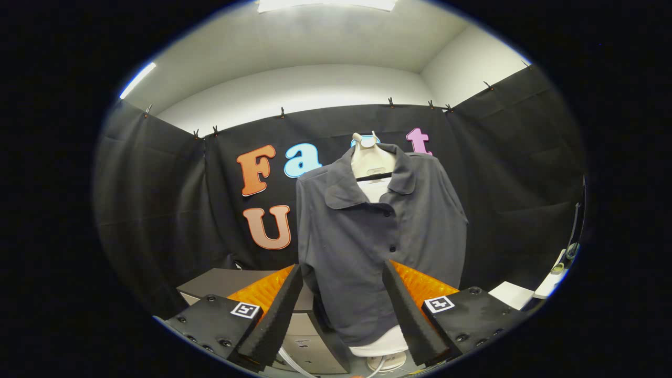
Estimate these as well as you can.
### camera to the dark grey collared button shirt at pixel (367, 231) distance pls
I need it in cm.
37.9 cm

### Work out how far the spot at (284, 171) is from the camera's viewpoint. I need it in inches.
40.8 in

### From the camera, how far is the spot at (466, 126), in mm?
1042 mm

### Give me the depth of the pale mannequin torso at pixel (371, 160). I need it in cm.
44.1 cm

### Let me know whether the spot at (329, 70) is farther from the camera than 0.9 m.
yes

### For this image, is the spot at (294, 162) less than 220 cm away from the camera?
yes

